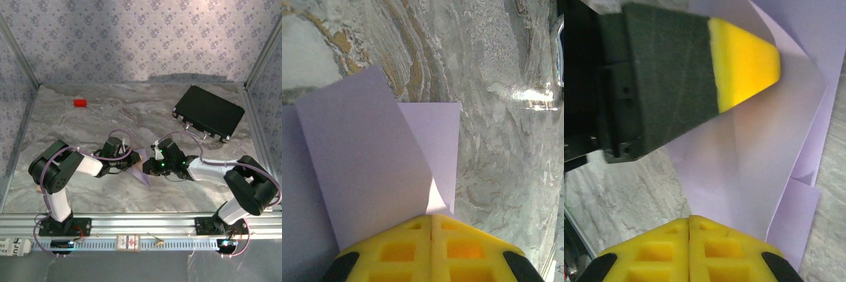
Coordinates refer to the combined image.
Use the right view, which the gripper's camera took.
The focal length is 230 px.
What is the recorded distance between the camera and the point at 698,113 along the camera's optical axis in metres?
0.09

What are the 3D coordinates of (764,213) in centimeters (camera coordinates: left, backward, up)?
(-3.1, -12.5, -3.9)

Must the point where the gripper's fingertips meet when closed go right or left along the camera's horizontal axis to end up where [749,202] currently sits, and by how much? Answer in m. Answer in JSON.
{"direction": "right", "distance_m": 0.031}

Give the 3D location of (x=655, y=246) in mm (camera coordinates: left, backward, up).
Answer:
(16, -70, -33)

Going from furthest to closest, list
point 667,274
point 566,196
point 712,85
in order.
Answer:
1. point 566,196
2. point 712,85
3. point 667,274

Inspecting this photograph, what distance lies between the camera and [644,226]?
0.20m

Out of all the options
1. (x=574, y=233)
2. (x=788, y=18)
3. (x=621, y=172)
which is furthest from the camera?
(x=574, y=233)

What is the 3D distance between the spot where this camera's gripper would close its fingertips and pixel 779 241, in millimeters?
54

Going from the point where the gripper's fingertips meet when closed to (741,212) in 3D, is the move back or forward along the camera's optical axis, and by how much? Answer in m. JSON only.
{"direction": "forward", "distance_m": 0.041}

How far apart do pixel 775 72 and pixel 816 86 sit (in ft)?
0.06

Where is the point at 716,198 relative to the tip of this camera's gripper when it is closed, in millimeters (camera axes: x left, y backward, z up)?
(-14, -52, 0)

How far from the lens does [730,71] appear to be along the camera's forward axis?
0.09 m

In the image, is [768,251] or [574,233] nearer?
[768,251]

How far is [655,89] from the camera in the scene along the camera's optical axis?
87 mm

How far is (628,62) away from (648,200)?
0.13 metres

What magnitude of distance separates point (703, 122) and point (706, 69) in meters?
0.02

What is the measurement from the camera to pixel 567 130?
86mm

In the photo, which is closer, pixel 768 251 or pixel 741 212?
pixel 768 251

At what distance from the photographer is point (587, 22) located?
88 millimetres

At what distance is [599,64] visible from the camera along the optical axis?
94 millimetres

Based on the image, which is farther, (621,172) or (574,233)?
(574,233)

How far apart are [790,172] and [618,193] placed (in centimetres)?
17.6

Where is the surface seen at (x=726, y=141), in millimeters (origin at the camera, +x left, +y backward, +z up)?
(-12, -138, 0)

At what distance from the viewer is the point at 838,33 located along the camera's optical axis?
98 mm

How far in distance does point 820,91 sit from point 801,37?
27mm

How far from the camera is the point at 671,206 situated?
0.571 ft
